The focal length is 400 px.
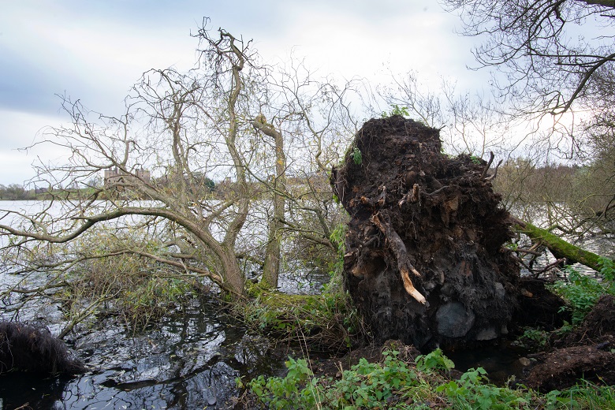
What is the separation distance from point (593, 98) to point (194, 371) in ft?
31.3

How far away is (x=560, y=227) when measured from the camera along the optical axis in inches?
389

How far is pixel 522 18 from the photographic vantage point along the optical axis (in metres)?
7.73

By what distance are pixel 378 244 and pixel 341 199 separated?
4.31 ft

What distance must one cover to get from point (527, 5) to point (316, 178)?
17.6ft

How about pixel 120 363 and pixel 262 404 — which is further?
pixel 120 363

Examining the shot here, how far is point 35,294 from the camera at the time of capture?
22.8ft

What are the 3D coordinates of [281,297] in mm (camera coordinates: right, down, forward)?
(-494, 1731, 7461)

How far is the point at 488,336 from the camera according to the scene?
598cm

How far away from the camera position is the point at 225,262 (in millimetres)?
8273

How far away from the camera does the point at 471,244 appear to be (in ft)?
19.6

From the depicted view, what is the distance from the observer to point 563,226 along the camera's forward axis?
10.6 metres

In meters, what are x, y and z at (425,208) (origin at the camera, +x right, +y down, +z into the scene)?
(1.67, 0.05, 5.67)

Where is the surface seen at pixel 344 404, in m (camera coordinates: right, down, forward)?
(0.30, 1.66, 3.31)

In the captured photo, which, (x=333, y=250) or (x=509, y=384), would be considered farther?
(x=333, y=250)

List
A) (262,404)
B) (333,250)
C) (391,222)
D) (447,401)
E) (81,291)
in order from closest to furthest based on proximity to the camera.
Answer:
1. (447,401)
2. (262,404)
3. (391,222)
4. (81,291)
5. (333,250)

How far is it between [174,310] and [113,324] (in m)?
1.30

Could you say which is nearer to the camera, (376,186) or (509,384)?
(509,384)

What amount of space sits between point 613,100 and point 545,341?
5.79 m

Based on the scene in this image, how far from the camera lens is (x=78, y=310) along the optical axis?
7.24m

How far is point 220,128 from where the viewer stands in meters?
8.52

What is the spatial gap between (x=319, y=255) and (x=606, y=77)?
287 inches

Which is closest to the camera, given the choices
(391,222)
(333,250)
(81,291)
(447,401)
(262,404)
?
(447,401)
